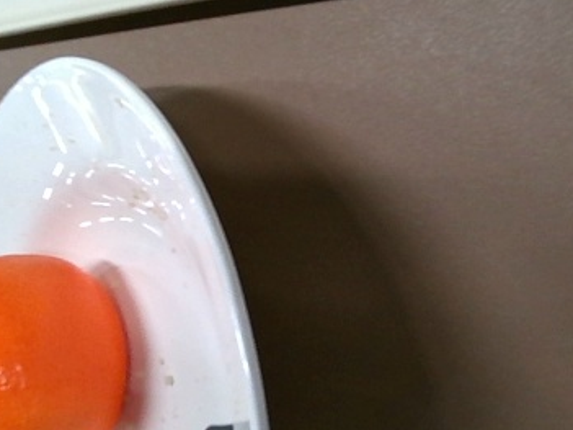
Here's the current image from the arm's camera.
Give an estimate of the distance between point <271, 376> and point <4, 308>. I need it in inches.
3.3 inches.
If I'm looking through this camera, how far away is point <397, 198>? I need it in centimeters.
17.3 centimeters.
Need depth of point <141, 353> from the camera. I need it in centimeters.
20.8 centimeters.
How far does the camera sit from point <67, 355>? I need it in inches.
7.4 inches.
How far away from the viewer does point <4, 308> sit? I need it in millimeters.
184 millimeters.
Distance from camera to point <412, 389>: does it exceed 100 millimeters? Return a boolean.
True
